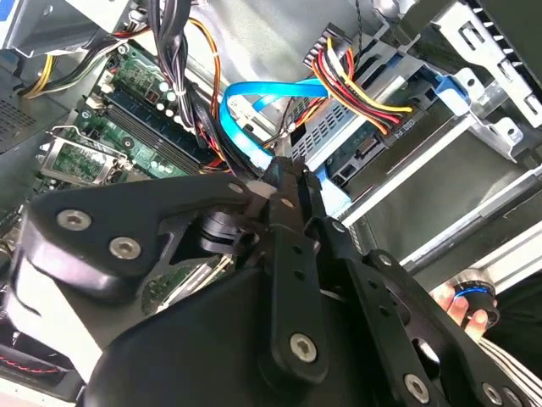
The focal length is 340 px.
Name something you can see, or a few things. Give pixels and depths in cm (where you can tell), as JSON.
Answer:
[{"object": "disk", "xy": [373, 153], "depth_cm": 17.9}, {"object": "light blue flat cable", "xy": [236, 133]}]

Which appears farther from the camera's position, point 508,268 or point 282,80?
point 508,268

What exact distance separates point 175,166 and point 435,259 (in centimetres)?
24.7

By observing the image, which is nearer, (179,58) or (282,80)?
(179,58)

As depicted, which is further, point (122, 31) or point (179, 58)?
point (122, 31)

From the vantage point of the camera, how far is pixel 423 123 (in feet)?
0.559

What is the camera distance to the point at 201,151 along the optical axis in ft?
0.977

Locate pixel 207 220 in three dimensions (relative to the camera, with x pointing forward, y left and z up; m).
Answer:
(0.104, 0.019, -0.006)

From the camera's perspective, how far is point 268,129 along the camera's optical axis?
325mm

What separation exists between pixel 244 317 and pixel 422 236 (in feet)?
0.638

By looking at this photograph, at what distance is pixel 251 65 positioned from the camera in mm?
301

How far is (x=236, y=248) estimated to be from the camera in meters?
0.110

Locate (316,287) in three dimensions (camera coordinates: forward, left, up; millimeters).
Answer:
(81, -11, -21)

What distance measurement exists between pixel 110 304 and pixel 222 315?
22 mm

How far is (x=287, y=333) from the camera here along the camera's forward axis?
6.4cm

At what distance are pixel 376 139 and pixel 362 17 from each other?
0.161 m

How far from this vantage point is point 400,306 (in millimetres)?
106

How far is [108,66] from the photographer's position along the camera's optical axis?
0.281 meters
